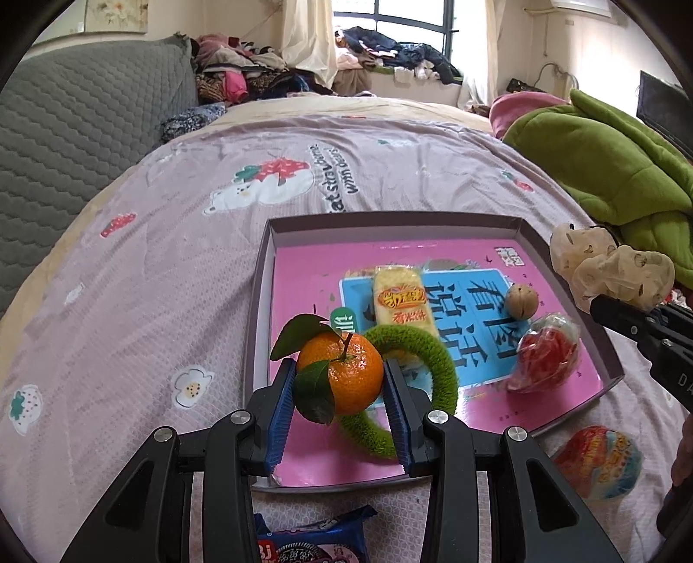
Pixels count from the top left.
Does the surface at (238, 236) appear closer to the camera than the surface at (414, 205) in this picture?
Yes.
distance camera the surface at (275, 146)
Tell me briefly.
45.2 centimetres from the camera.
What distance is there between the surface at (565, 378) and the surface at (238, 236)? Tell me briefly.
31.8 centimetres
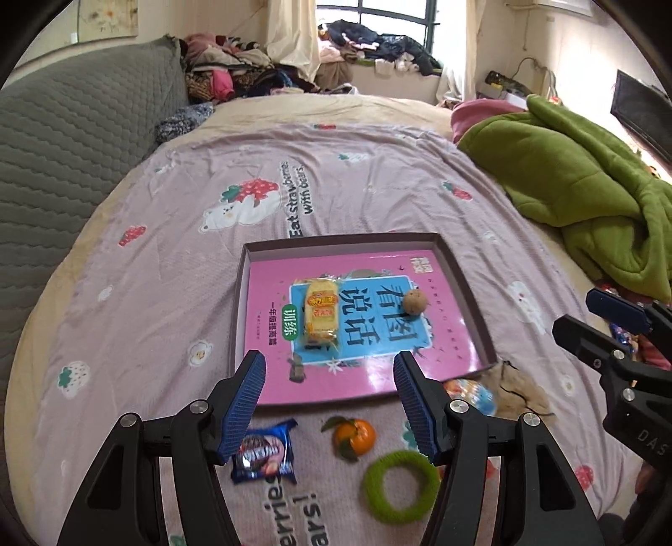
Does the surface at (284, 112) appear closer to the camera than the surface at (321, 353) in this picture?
No.
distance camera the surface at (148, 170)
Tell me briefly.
56.6 centimetres from the camera.
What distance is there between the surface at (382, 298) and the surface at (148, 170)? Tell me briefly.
74.5 centimetres
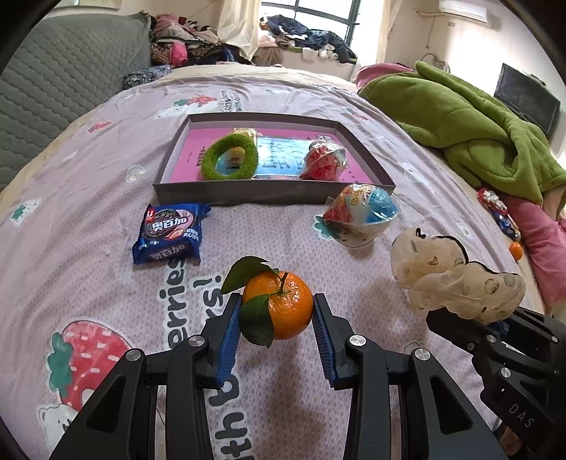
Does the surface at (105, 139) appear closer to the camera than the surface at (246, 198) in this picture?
No.
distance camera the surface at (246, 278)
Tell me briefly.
11.7 centimetres from the camera.
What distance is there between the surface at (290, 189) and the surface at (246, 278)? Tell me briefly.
14.4 centimetres
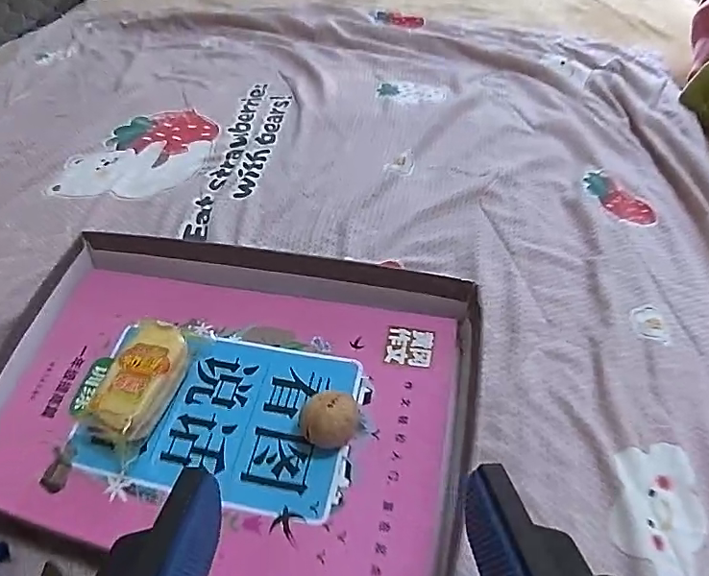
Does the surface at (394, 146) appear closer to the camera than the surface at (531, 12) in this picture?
Yes.
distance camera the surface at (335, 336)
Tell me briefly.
38.7 centimetres from the camera.
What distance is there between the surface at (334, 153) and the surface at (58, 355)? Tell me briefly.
30.5 centimetres
